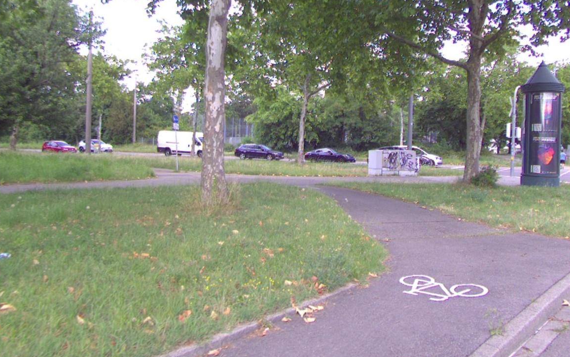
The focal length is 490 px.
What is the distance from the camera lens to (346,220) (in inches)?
328

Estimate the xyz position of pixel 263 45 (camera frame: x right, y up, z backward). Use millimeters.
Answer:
(-641, 3757, -14141)

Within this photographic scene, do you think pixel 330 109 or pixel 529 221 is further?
pixel 330 109

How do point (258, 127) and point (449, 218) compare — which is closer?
point (449, 218)

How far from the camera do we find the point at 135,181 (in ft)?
55.3

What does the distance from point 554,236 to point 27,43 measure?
22.6 meters

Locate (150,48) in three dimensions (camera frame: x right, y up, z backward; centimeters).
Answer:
(-1017, 943, -3604)

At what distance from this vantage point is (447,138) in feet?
200

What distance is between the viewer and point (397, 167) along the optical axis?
27.9 metres

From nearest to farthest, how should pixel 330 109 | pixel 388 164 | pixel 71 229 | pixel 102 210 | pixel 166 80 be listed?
1. pixel 71 229
2. pixel 102 210
3. pixel 388 164
4. pixel 166 80
5. pixel 330 109

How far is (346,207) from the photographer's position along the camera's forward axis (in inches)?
425

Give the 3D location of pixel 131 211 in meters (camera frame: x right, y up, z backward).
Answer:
(-2.58, -0.53, -8.15)

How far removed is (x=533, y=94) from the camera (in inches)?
855

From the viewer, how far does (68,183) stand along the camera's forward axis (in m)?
12.7

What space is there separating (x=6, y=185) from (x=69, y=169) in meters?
2.36

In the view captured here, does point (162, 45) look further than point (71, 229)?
Yes

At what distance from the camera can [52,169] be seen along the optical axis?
15.6m

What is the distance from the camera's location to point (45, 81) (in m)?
21.4

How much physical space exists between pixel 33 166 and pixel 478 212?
13.6 m

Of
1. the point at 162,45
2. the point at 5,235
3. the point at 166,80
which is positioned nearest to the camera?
the point at 5,235

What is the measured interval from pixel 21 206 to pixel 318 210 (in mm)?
5380

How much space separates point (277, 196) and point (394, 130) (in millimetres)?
53981

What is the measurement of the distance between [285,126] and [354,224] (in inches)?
2078
